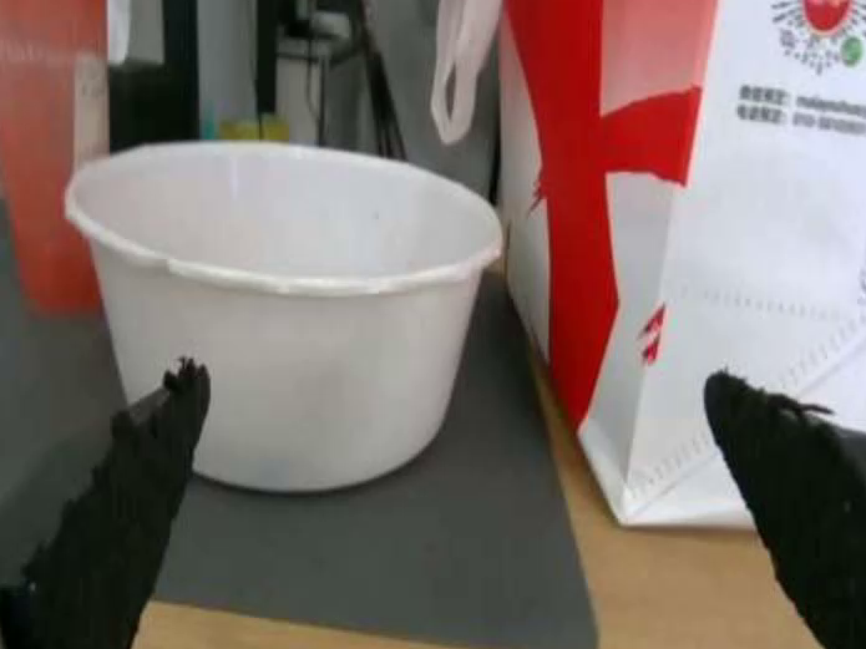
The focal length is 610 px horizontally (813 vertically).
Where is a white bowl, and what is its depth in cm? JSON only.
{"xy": [290, 308], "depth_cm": 24.1}
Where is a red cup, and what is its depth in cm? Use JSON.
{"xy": [34, 116], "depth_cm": 36.4}
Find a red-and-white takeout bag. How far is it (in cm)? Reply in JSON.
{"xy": [756, 216], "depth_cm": 25.5}
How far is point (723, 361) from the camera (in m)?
0.277
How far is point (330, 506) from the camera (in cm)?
28.3
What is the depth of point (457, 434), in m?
0.346
